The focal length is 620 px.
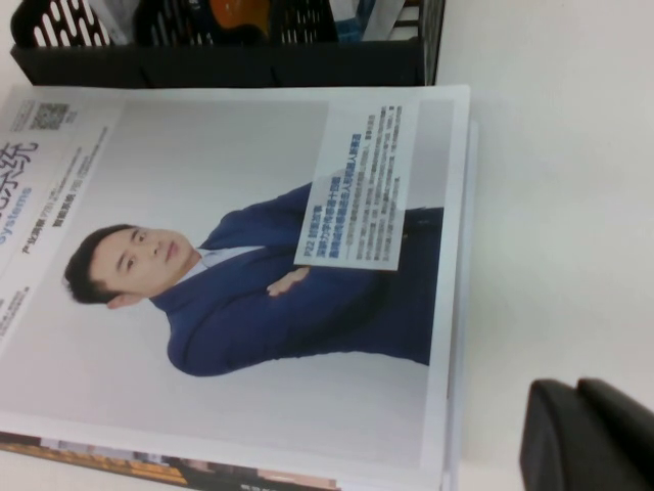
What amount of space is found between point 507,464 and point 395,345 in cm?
8.0

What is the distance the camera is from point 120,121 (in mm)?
369

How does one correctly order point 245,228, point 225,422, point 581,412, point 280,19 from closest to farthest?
point 581,412
point 225,422
point 245,228
point 280,19

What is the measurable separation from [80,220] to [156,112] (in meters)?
0.082

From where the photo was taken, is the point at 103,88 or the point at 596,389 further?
the point at 103,88

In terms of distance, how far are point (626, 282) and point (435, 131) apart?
12.7 cm

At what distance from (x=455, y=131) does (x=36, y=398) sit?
0.786 ft

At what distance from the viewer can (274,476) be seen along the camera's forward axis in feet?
0.806

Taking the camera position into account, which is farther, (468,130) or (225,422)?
(468,130)

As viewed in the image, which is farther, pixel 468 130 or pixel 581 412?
pixel 468 130

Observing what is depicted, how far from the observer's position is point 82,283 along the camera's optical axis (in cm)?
30.9

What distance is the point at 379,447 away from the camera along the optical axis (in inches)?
9.59

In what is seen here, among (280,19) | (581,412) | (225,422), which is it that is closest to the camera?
(581,412)

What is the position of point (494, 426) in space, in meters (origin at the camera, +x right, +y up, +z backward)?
(0.080, -0.079, -0.295)

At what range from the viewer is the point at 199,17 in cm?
39.9

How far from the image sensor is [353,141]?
1.090 ft

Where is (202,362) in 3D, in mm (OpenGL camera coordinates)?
(-54, -46, -275)

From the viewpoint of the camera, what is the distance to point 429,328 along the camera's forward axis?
26.9cm

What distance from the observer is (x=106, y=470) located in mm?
289

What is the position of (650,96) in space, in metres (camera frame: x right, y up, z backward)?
(0.204, 0.102, -0.391)

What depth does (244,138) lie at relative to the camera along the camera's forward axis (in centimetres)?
34.6

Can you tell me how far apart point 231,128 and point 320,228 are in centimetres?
9.0

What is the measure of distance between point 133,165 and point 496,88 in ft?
0.787
